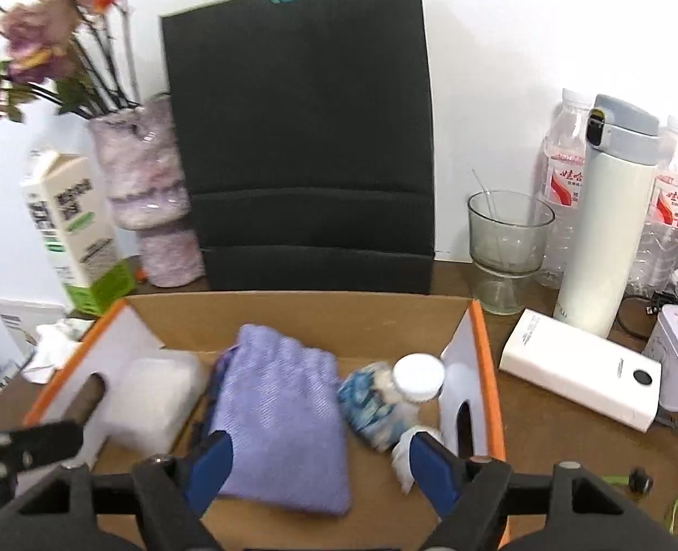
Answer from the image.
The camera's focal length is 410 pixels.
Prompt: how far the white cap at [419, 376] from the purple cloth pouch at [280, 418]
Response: 11.5 cm

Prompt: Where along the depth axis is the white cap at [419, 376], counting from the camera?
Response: 31.0 cm

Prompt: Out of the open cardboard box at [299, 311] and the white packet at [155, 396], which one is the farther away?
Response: the open cardboard box

